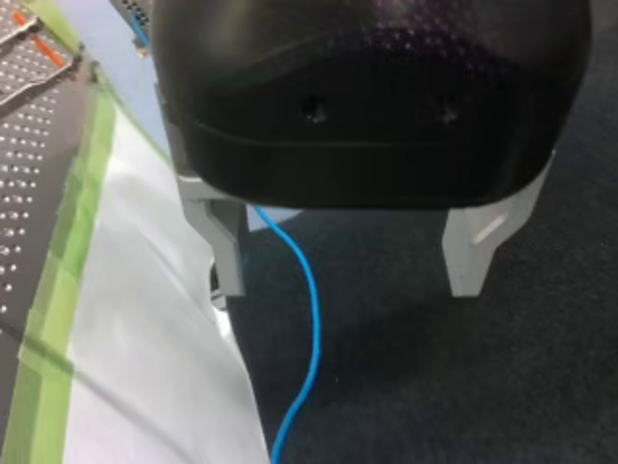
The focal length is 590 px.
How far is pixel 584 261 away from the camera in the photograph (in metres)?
0.730

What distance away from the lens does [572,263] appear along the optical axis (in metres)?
0.735

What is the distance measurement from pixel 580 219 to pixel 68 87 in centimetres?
63.6

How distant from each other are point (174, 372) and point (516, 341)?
410 millimetres

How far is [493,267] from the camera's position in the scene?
0.766 m

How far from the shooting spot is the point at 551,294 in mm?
728

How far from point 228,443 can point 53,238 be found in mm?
306

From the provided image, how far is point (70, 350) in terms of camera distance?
18.04 inches

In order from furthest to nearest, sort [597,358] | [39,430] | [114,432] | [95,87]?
[95,87]
[597,358]
[114,432]
[39,430]

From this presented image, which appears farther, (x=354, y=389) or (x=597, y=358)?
(x=354, y=389)

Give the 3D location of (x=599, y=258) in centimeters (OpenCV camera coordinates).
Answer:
(35.7, 3.2, 72.5)

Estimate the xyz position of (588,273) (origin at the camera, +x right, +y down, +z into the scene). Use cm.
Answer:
(34.2, 5.1, 72.2)

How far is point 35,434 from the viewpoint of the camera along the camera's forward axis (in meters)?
0.386

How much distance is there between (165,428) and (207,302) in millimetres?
294

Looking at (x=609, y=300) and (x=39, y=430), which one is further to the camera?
(x=609, y=300)

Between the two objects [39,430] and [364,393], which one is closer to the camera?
[39,430]

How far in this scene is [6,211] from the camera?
1.511 ft

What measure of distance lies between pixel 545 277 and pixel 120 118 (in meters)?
0.579

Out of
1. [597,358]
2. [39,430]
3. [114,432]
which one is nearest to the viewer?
[39,430]

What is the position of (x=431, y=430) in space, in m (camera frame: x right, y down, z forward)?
(0.148, 0.239, 0.704)

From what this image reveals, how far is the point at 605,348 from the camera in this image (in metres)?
0.663

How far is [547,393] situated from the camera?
2.195 ft

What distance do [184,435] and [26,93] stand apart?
0.385 metres
